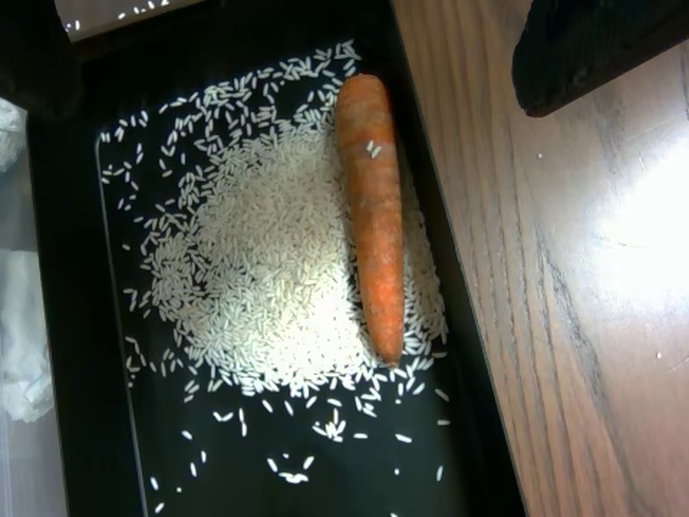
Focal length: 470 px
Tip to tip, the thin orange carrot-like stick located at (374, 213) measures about 129 mm.
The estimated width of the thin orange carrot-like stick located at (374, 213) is 23 mm.
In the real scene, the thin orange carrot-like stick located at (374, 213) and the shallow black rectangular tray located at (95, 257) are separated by 153 mm, point to point.
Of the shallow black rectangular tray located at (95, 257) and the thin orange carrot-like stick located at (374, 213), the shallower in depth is the thin orange carrot-like stick.
